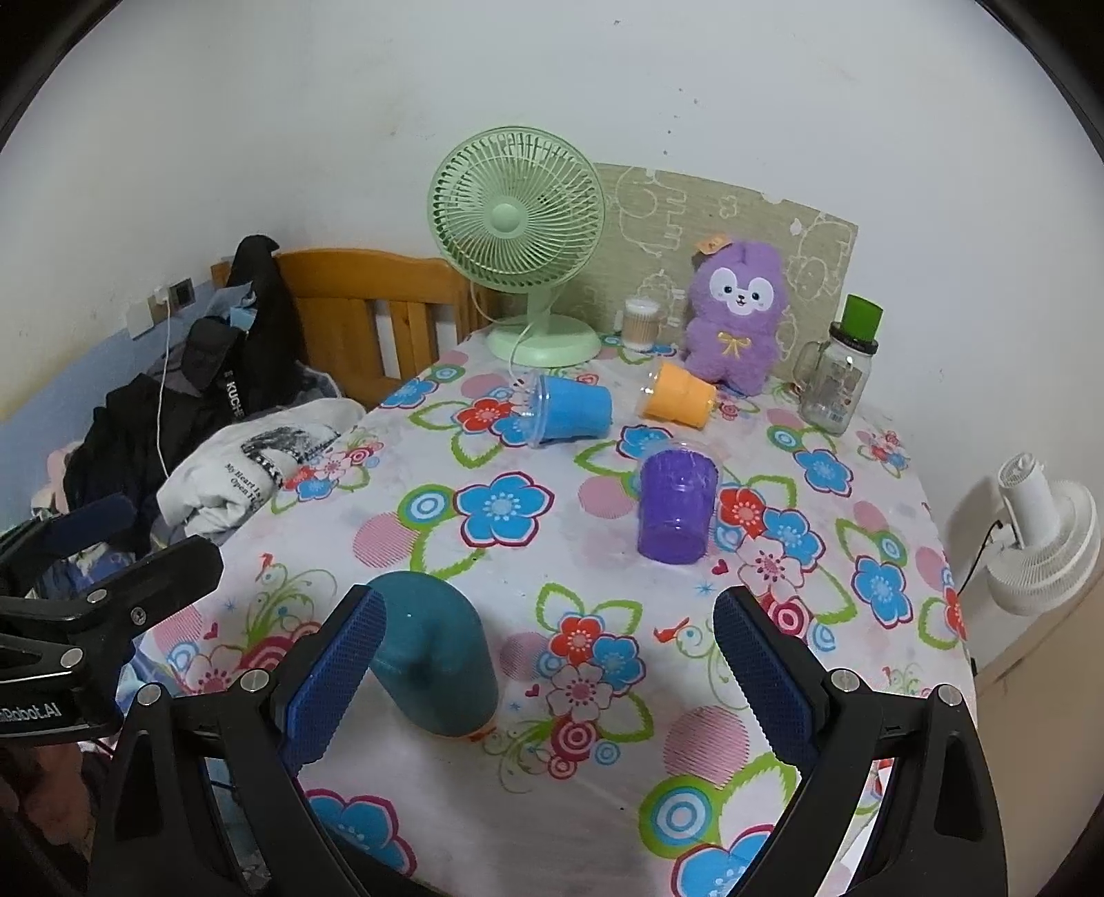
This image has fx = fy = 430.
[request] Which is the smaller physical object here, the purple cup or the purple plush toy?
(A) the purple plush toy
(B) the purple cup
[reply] (B)
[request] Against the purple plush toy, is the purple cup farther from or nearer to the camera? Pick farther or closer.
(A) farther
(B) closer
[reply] (B)
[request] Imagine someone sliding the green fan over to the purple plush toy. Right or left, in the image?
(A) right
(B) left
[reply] (A)
